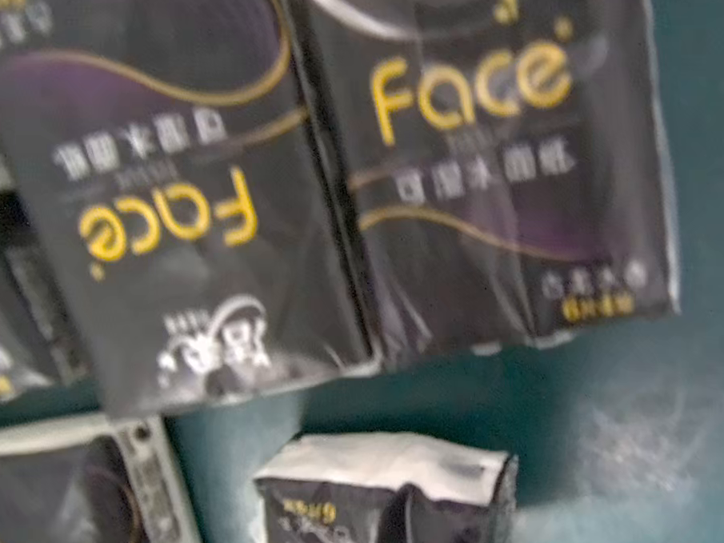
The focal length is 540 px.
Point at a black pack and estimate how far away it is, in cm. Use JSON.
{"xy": [129, 43], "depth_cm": 7.4}
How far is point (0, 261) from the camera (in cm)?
8.3
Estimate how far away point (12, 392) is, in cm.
8.8
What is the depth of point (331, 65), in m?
0.074
